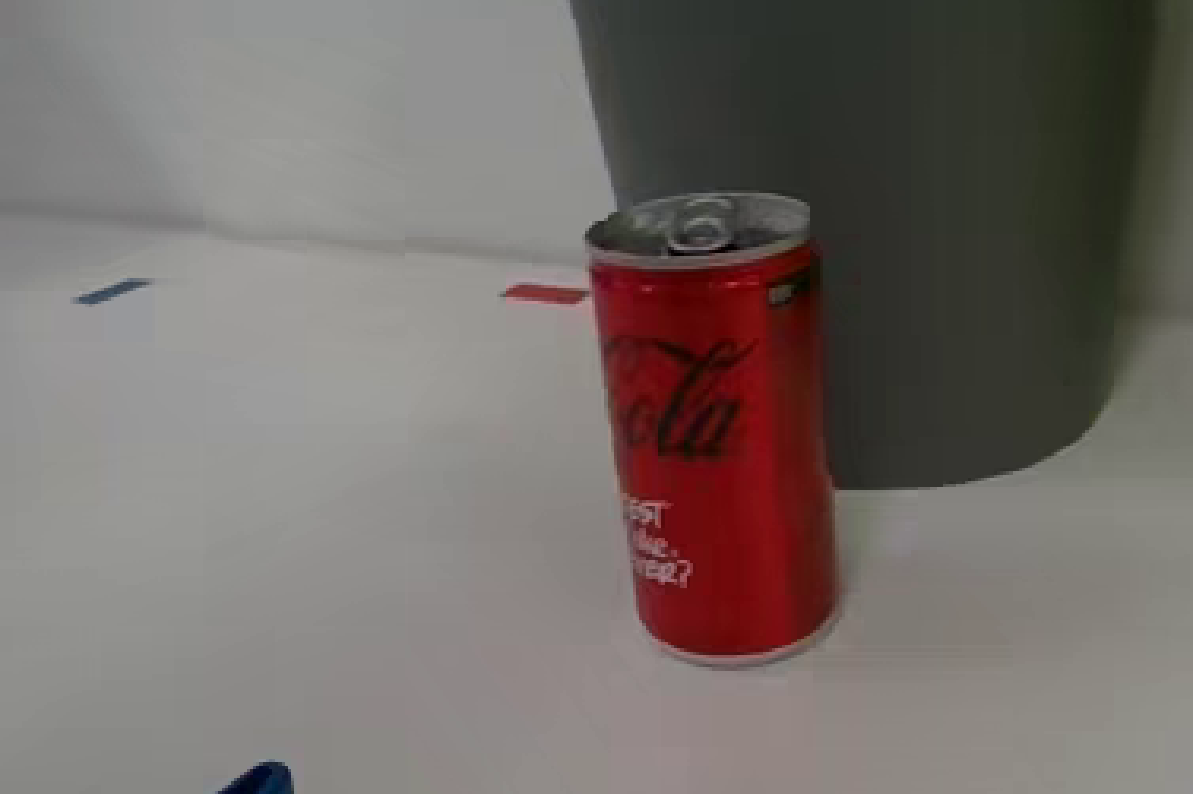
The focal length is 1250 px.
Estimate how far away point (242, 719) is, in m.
0.297
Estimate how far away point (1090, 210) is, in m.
0.356
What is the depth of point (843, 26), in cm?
31.0
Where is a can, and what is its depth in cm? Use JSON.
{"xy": [710, 336], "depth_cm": 26.2}
